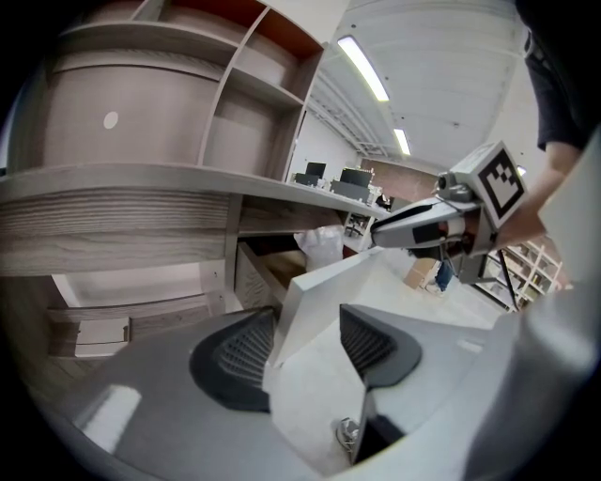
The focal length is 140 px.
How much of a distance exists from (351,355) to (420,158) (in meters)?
5.32

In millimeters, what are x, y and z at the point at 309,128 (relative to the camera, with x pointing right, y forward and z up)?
(197, 3054, 2847)

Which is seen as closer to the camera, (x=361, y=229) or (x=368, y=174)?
(x=368, y=174)

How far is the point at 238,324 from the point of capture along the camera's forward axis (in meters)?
0.06

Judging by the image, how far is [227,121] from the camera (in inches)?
13.56

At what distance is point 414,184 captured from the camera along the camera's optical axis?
11.478ft

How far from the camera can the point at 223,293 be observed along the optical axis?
0.540 ft

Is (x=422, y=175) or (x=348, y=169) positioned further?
(x=422, y=175)

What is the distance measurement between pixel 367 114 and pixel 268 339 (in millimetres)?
3992

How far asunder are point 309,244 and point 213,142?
45.9cm

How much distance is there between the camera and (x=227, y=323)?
0.06 metres

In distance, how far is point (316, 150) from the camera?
11.500ft

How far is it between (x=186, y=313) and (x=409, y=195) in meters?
5.20

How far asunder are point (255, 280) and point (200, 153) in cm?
34.1

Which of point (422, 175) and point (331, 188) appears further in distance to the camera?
point (422, 175)

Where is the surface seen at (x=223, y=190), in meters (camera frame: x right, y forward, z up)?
(-0.044, 0.072, 0.028)

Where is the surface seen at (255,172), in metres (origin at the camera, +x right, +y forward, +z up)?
(-0.173, 0.491, 0.255)

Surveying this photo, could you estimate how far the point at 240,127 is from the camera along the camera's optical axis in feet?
1.24

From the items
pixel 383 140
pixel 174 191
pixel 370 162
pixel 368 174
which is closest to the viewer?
pixel 174 191

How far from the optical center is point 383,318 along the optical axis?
63mm

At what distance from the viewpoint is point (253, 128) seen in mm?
405

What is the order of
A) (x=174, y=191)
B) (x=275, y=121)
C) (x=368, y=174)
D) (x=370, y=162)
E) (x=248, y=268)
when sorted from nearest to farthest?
1. (x=174, y=191)
2. (x=248, y=268)
3. (x=275, y=121)
4. (x=368, y=174)
5. (x=370, y=162)

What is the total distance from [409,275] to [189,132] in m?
2.24
